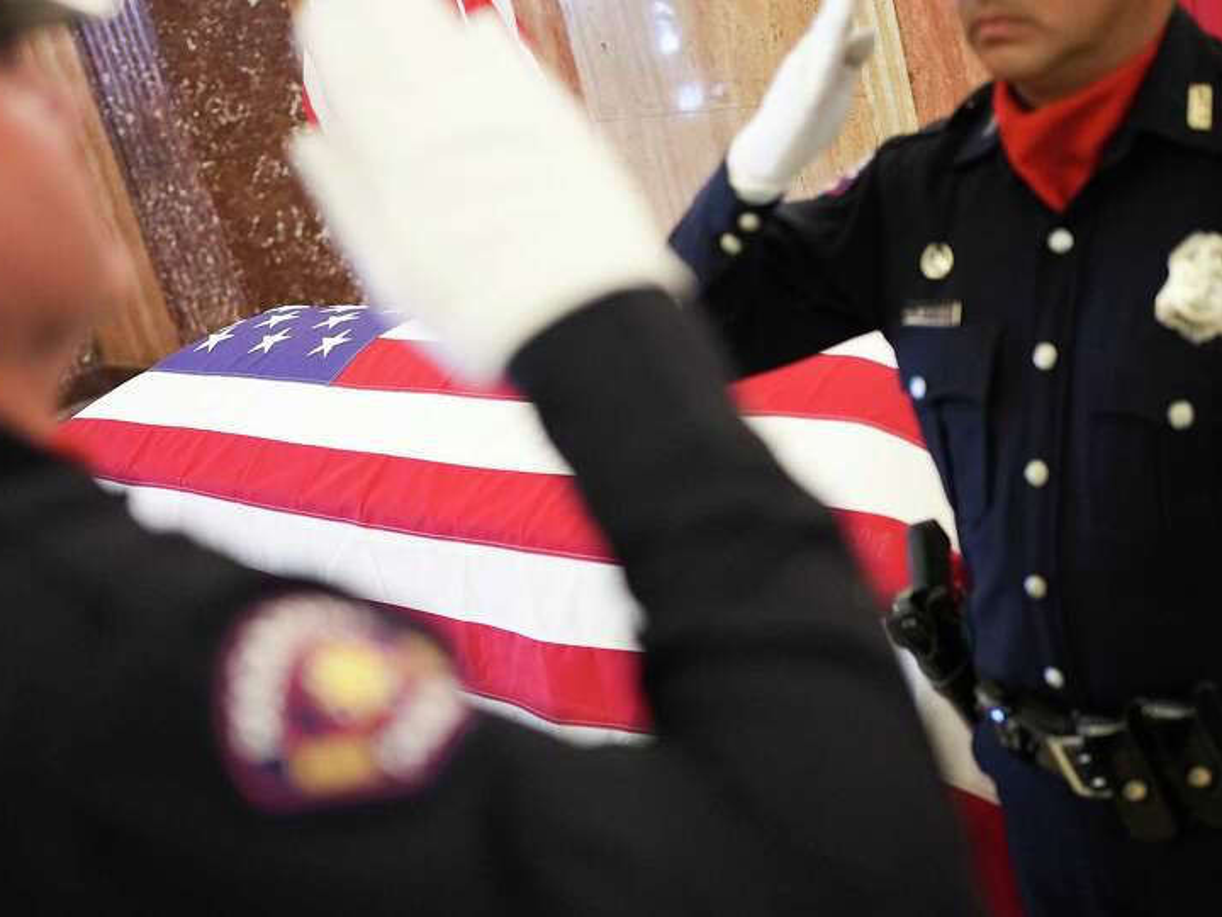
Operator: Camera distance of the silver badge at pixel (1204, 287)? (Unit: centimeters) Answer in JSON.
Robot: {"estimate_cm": 117.9}
